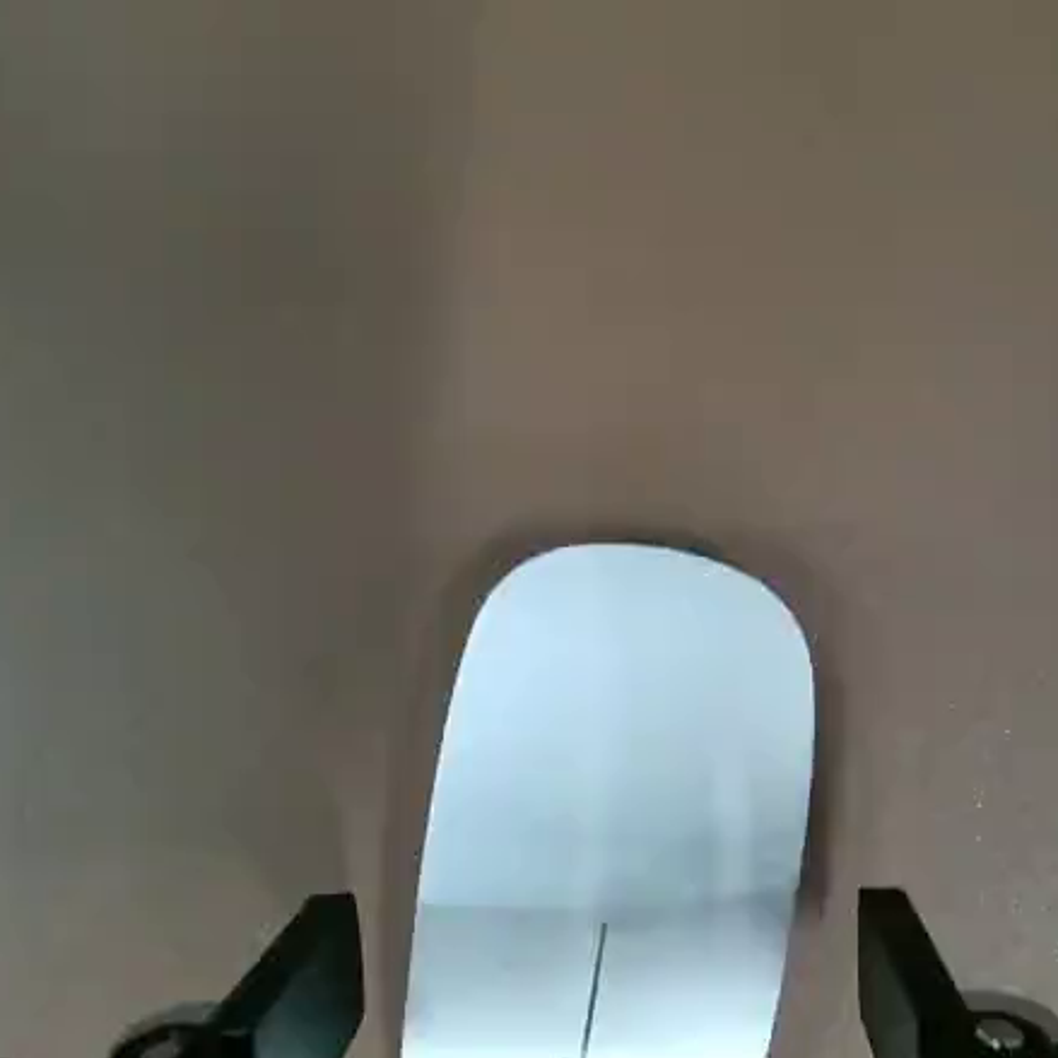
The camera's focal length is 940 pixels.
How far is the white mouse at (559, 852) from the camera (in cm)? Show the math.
Actual size ≈ 5.9 cm
Opposite edges: (428, 836), (796, 882)
Size in the image = √((796 − 428)² + (882 − 836)²) = 371 px
Depth = focal length × actual size / size in the image = 940 × 5.9 / 371 = 14.9 cm
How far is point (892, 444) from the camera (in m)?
0.167
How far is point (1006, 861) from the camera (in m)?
0.170
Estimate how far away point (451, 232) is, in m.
0.162
